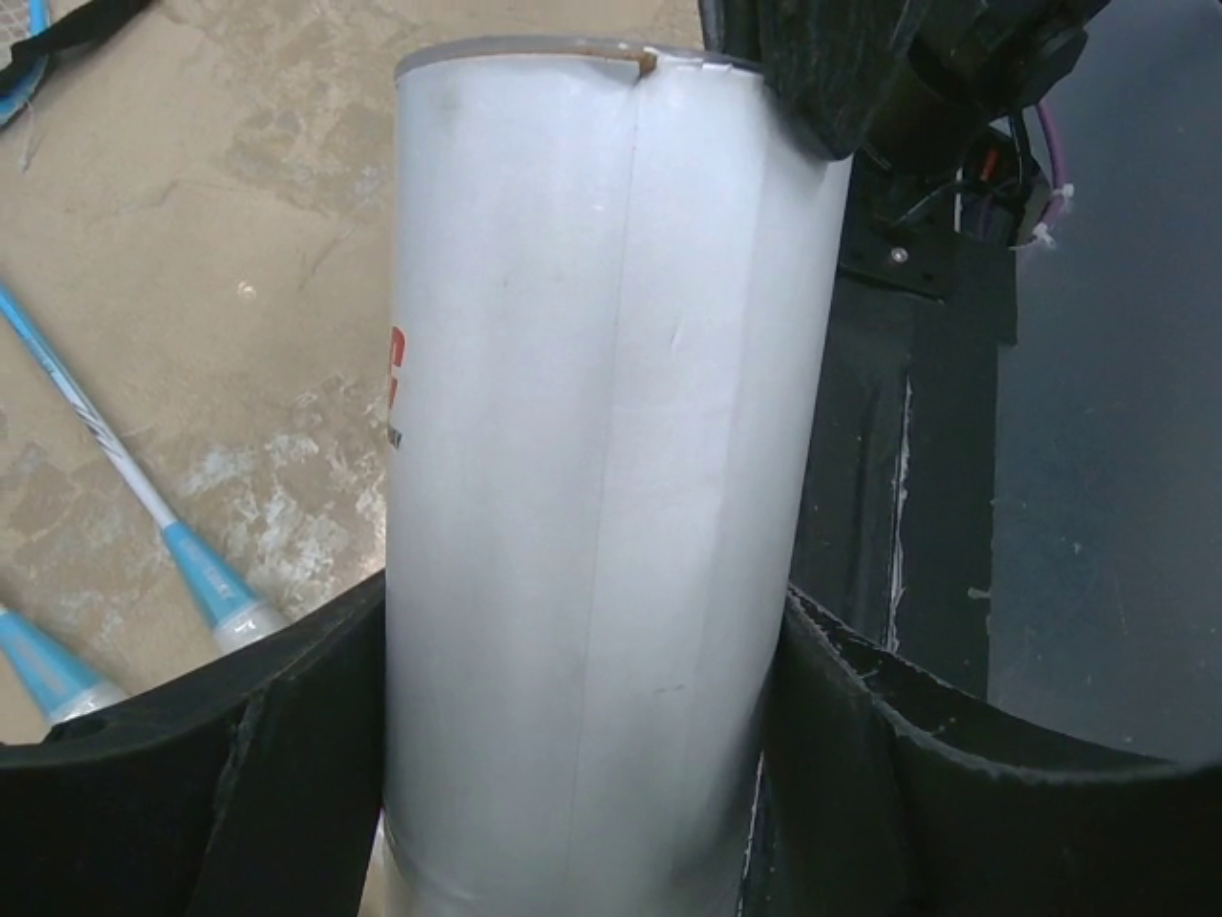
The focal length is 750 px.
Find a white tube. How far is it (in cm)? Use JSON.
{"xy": [621, 234], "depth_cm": 8.0}
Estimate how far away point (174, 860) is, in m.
0.065
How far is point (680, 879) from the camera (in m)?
0.100
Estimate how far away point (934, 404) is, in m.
0.385
